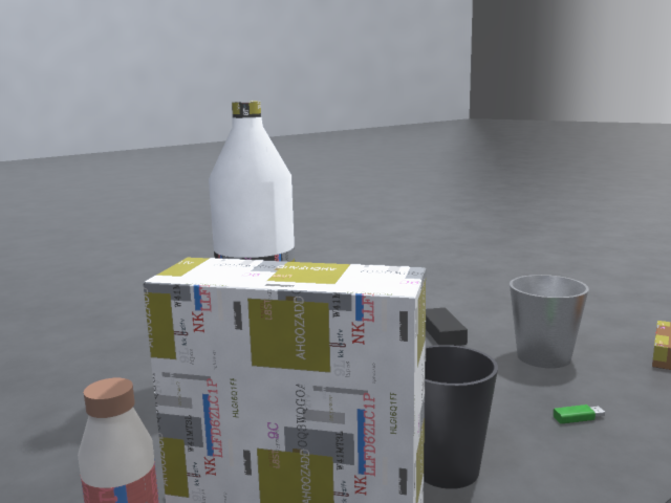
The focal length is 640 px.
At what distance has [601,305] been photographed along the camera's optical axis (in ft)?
3.119

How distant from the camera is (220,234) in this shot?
0.670 metres

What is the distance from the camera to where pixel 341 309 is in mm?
364

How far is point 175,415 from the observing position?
0.409 metres

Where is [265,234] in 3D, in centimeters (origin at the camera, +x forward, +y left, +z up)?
(66.2, 7.2, 1.8)

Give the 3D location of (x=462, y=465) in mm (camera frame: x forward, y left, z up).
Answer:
(524, -104, -175)

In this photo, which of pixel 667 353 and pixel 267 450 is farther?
pixel 667 353

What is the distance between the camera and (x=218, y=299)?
38.1cm

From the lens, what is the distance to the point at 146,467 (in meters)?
0.417

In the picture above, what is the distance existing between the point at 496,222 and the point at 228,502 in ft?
3.987

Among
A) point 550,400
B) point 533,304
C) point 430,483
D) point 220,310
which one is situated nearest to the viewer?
point 220,310

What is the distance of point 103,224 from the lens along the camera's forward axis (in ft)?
5.262

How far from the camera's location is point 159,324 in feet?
1.295

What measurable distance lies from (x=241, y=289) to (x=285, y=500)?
0.460ft

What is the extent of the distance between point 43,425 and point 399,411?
439 mm

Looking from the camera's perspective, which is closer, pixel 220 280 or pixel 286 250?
pixel 220 280

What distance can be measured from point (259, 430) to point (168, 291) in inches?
4.02

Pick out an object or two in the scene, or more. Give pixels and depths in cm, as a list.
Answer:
- cup (456, 413): 50.4 cm
- USB stick (577, 414): 62.6 cm
- bottle (115, 447): 40.3 cm
